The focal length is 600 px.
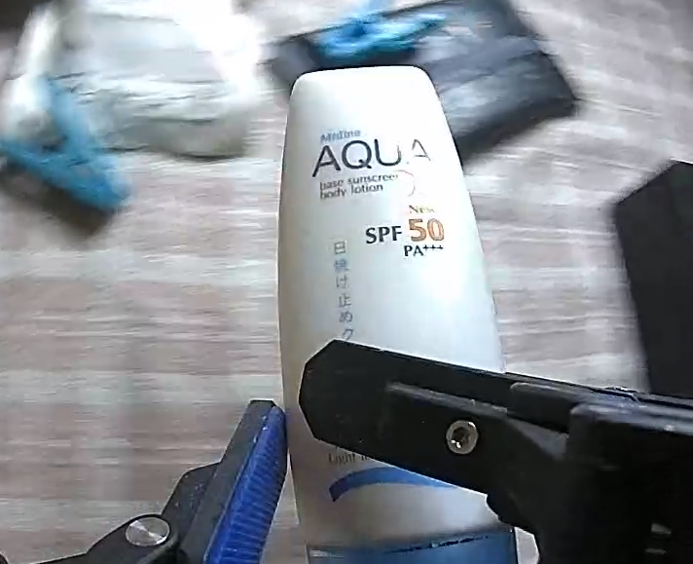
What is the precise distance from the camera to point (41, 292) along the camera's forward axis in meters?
0.17

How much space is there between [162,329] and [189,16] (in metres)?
0.12

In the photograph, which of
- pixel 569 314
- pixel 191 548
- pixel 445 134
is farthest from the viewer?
pixel 569 314

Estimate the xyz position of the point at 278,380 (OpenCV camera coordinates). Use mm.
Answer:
(-22, 31, 187)

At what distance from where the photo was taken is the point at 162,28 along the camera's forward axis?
19.5 cm

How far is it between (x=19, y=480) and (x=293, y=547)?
8.6 centimetres

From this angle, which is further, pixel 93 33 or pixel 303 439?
pixel 93 33

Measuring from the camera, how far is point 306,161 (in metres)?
0.13

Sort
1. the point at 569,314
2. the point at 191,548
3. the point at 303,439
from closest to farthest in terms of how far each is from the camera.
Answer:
1. the point at 191,548
2. the point at 303,439
3. the point at 569,314

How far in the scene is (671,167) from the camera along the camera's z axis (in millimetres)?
219

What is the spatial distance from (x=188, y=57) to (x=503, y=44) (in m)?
0.15

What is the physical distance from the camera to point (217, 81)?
0.653 feet

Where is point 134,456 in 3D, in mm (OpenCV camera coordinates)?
(-64, 52, 165)

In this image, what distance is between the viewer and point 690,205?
0.21 meters

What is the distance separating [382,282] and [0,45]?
185 mm

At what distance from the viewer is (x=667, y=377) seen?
0.22 metres

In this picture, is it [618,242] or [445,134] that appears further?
[618,242]

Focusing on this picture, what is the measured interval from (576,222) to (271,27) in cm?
15.7

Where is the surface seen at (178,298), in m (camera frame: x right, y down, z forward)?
(-0.054, 0.006, 0.185)

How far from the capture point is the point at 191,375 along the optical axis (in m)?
0.18

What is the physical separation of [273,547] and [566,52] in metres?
0.28

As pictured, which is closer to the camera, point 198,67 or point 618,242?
point 198,67

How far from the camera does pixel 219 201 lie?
0.653 ft
